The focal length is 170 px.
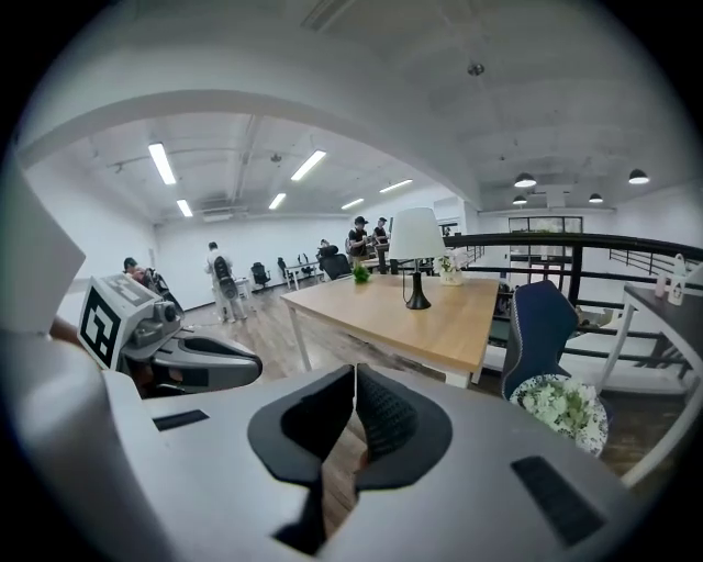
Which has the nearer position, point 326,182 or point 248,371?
point 248,371

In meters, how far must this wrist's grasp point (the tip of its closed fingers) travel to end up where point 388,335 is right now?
0.401

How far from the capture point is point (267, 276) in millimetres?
5881

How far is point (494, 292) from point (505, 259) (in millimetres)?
7310

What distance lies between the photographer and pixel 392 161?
439.4 cm

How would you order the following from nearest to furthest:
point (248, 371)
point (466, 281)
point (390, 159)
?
1. point (248, 371)
2. point (466, 281)
3. point (390, 159)

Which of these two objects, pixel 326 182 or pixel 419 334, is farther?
pixel 326 182

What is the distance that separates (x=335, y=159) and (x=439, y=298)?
4893mm

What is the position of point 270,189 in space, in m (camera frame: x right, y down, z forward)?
(-2.903, -3.263, 4.987)

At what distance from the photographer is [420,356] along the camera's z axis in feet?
1.298

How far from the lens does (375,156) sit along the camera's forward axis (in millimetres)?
4012

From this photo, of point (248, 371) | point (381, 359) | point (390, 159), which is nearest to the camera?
point (248, 371)

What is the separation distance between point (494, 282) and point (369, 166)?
5299 millimetres

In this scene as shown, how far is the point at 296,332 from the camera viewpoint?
1261 millimetres

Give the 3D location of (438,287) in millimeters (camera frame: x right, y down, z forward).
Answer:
(469, 23, 865)

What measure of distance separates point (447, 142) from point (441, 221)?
10.801ft

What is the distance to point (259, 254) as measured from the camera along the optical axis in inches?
222.29

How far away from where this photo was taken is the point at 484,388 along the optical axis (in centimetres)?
91.1

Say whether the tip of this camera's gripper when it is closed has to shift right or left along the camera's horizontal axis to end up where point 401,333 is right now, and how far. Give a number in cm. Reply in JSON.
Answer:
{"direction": "right", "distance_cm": 14.8}

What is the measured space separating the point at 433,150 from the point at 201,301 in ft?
24.707

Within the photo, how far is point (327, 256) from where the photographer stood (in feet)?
7.852

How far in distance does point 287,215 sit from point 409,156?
5372 mm

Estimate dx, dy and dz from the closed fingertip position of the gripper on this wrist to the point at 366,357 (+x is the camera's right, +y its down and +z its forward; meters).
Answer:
(0.131, 0.711, 1.514)

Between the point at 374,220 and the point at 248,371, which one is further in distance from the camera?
the point at 374,220

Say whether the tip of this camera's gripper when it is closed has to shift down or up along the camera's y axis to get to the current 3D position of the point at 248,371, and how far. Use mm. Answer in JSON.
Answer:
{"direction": "down", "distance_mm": 33}

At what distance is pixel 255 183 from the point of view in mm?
4321

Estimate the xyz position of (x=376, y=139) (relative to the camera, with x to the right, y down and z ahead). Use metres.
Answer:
(0.250, -1.632, 1.543)
